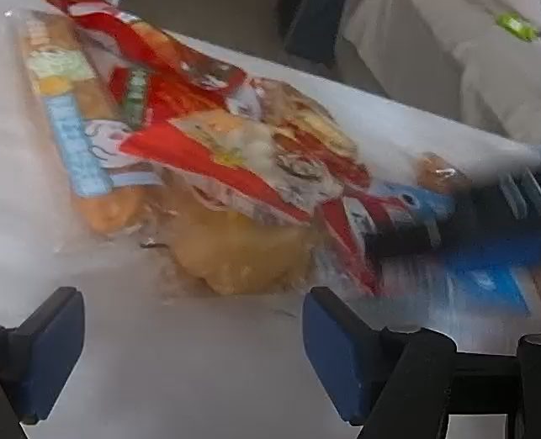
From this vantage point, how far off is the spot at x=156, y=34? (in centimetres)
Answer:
About 35.9 cm
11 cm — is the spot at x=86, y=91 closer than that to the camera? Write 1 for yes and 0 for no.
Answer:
0
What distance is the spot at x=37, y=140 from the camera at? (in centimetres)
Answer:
About 26.0 cm
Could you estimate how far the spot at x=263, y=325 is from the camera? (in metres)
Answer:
About 0.243 m
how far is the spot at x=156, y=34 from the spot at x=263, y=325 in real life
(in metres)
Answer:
About 0.201 m
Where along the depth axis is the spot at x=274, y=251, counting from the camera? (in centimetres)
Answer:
About 23.3 cm
